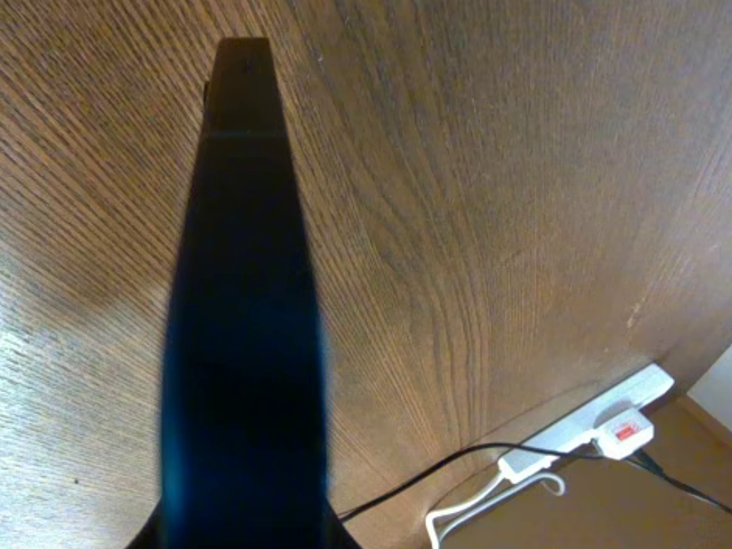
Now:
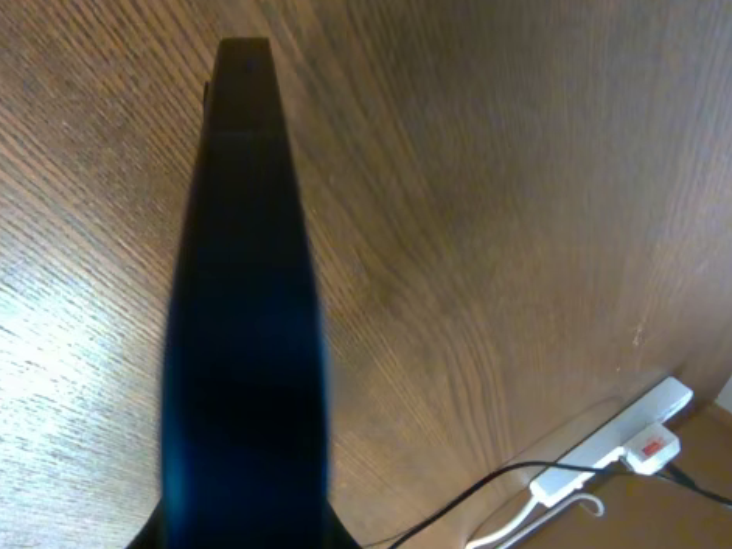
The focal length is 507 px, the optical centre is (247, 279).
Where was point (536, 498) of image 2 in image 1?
[503, 474]
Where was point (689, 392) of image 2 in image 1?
[669, 380]
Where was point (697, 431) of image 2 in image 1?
[668, 420]
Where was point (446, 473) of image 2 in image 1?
[417, 442]
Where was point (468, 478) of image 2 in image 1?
[439, 448]
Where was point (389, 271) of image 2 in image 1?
[380, 197]
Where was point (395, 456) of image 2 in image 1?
[366, 419]
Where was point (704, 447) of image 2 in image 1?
[674, 436]
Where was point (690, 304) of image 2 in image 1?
[692, 287]
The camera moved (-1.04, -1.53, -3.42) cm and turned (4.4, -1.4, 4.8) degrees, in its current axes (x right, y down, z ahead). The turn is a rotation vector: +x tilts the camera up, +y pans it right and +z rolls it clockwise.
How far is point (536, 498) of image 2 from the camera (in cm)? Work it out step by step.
In image 1: (503, 474)
Lens distortion: small
Corrected for the turn = (503, 474) rotated by (-4.4, 1.4, -4.8) degrees = (545, 499)
Parallax in x = 545 - 536 = 9 px, too small to triangulate
Estimated depth: about 59.8 cm
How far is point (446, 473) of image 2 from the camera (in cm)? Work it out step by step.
In image 1: (417, 442)
Lens distortion: small
Corrected for the turn = (417, 442) rotated by (-4.4, 1.4, -4.8) degrees = (451, 472)
Parallax in x = 451 - 446 = 5 px, too small to triangulate
Estimated depth: about 41.8 cm
